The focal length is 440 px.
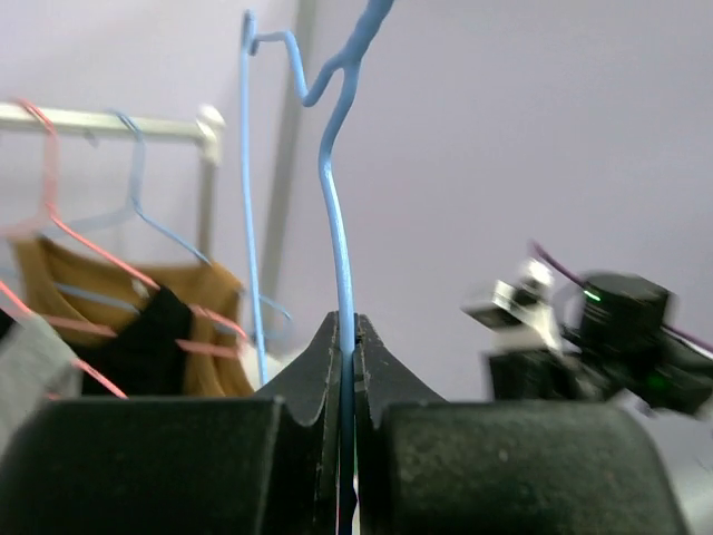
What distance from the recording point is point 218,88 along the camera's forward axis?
2.587ft

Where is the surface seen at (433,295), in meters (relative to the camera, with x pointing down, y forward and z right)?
(0.050, 0.894, 0.156)

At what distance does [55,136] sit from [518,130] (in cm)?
71.7

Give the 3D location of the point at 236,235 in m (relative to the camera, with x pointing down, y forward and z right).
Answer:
(-0.079, 0.959, -0.268)

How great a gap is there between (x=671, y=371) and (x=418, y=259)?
1.823ft

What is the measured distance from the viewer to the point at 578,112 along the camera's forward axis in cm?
71.1

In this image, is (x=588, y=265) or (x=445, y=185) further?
(x=445, y=185)

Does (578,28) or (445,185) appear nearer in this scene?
(578,28)

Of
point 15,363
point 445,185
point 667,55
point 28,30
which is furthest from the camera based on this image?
point 445,185

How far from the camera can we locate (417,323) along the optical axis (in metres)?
0.924

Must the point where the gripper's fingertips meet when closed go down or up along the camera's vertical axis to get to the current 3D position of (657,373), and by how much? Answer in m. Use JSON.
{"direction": "down", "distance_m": 0.071}

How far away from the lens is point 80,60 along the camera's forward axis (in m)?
0.579

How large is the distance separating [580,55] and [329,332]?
0.770 meters

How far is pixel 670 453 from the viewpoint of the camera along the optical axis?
679 mm

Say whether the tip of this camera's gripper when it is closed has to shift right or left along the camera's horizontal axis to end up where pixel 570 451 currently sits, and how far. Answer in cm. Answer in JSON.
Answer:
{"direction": "right", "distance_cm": 1.8}

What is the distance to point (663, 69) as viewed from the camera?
25.50 inches

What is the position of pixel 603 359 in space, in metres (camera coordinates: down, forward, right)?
(0.077, 0.377, 0.215)

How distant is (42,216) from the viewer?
599mm

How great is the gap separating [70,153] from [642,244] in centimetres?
88.4

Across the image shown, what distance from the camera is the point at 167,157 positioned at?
74.3 centimetres

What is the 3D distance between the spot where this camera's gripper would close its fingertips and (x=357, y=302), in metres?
0.837

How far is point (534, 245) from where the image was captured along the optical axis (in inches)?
30.87

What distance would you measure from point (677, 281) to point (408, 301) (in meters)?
0.473

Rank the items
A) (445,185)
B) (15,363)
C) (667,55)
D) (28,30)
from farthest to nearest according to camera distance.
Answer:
(445,185) → (667,55) → (28,30) → (15,363)

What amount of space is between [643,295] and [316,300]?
0.763m

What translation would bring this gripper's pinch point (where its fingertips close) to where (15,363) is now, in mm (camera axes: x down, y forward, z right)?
(55, 195, -273)
